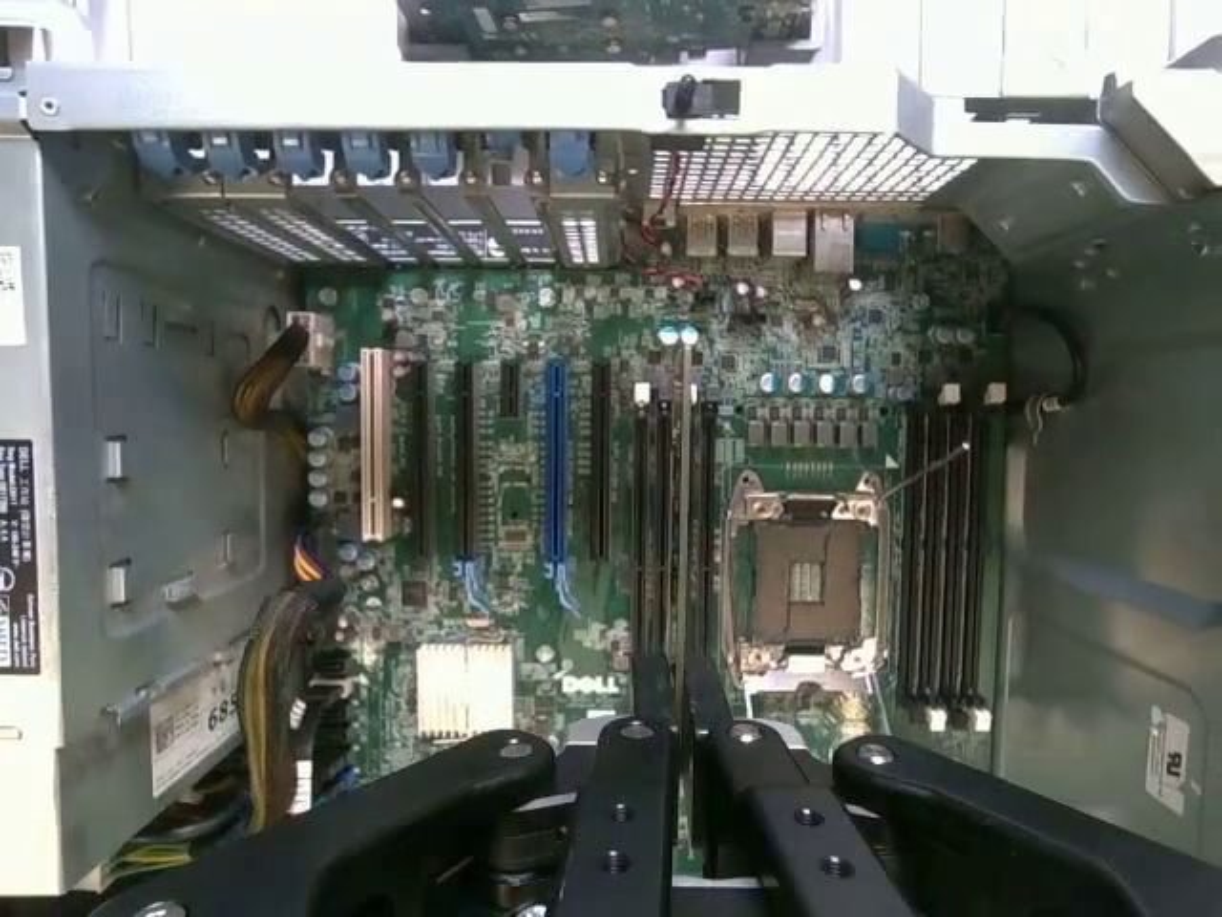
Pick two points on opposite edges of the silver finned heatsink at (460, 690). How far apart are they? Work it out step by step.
Actual size ≈ 4.5 cm
Endpoints: (417, 690), (512, 690)
Size in the image = 512 - 417 = 95 px
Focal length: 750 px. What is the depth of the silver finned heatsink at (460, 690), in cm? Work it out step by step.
Depth = focal length · actual size / size in the image = 750 · 4.5 / 95 = 35.5 cm
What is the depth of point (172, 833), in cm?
29.2
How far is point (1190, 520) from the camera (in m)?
0.242
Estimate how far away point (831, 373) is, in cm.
34.3
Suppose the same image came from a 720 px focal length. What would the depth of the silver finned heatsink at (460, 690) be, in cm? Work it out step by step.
Depth = focal length · actual size / size in the image = 720 · 4.5 / 95 = 34.1 cm
